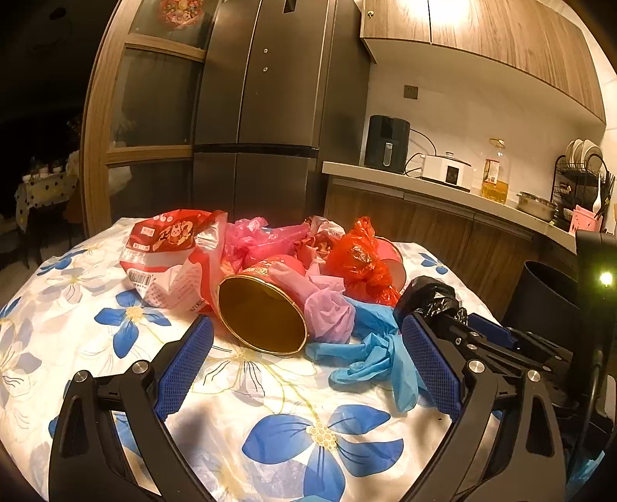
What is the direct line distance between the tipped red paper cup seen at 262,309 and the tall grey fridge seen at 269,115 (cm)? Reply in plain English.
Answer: Around 87.9 centimeters.
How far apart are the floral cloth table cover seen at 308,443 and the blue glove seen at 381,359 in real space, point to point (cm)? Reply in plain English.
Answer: About 8.2 centimeters.
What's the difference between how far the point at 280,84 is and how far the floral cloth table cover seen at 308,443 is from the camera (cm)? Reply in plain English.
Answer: I'd say 64.6 centimeters.
